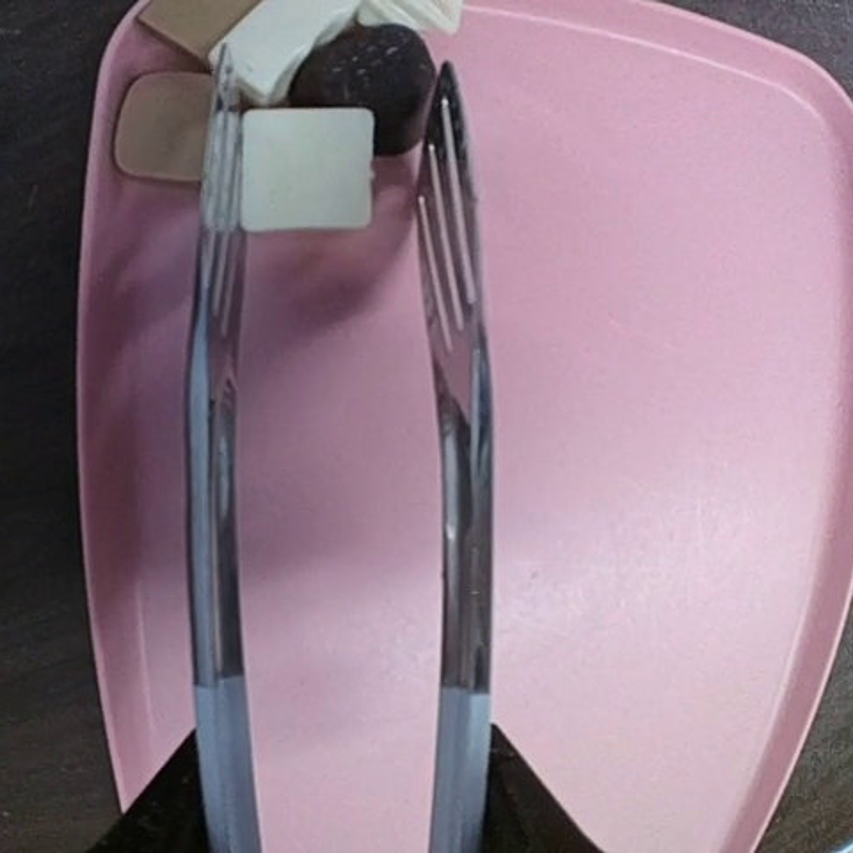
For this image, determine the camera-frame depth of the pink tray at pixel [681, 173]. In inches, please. 5
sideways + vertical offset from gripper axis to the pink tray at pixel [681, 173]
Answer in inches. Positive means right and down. +3, -4
